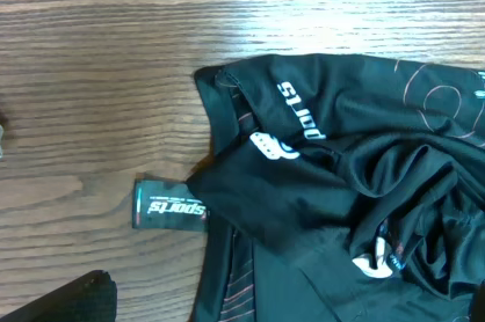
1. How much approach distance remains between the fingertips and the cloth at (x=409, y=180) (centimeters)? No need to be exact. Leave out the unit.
12
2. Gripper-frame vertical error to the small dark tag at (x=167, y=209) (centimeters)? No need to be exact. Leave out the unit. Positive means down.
5
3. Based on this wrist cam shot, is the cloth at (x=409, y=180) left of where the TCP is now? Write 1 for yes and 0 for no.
0
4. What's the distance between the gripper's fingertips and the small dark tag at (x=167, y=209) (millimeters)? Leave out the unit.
149
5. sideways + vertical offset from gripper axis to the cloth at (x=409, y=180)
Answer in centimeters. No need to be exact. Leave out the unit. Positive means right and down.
7, 4
